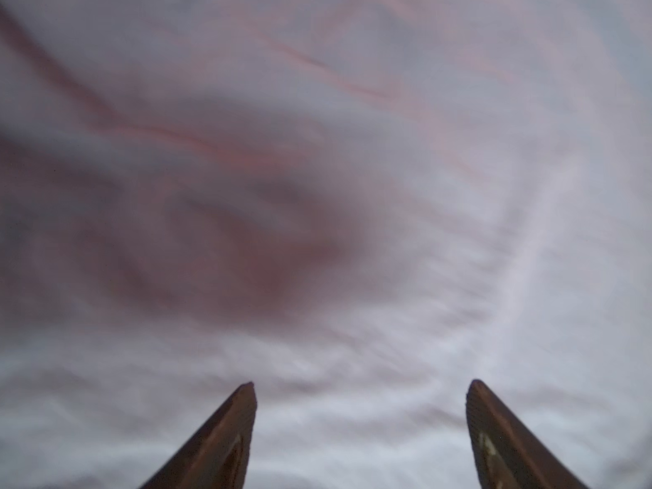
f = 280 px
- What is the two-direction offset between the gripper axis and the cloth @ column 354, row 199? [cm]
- 0.2 cm left, 3.6 cm up
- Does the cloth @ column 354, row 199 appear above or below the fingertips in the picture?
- above
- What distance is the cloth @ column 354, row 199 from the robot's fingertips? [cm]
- 9.3 cm
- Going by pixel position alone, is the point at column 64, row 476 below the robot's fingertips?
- yes
